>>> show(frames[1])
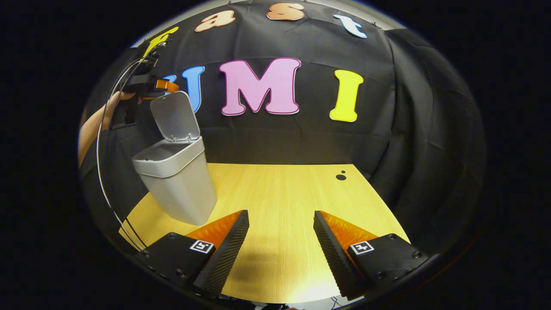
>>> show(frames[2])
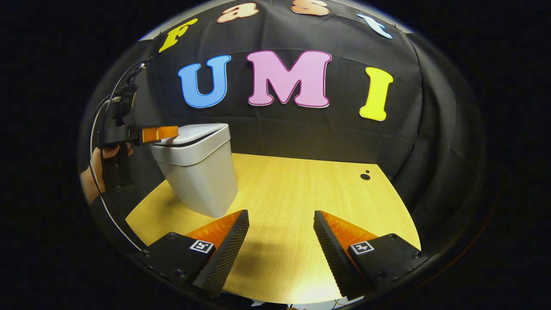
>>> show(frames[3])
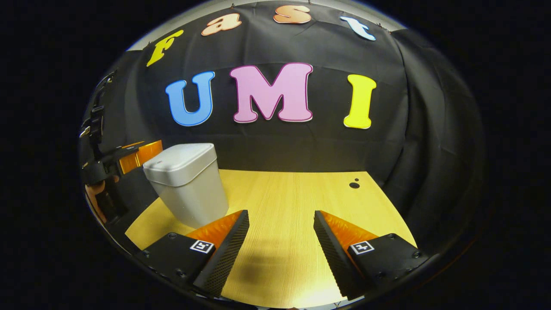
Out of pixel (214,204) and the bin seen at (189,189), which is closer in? The bin seen at (189,189)
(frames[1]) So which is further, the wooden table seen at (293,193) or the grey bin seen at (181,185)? The wooden table
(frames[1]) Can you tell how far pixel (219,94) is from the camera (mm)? 520 millimetres
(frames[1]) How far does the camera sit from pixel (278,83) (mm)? 505 millimetres
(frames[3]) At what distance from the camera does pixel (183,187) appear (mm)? 277 millimetres
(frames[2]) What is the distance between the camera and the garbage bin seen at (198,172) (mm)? 292 millimetres
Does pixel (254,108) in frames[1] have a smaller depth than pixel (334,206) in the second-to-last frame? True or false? False
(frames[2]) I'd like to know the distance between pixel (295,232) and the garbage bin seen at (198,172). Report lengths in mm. 334 millimetres
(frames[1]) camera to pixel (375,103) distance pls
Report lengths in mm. 545 millimetres
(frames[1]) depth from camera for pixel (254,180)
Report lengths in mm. 644 millimetres
